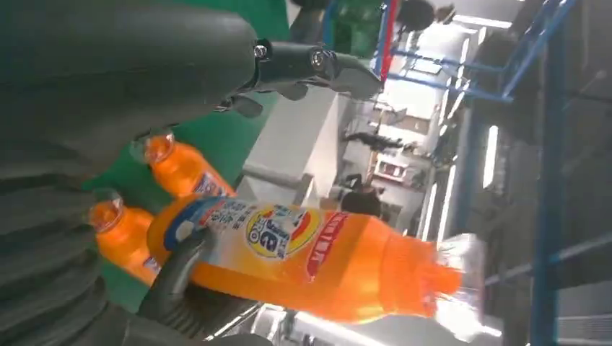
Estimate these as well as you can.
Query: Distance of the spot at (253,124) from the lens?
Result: 721 millimetres
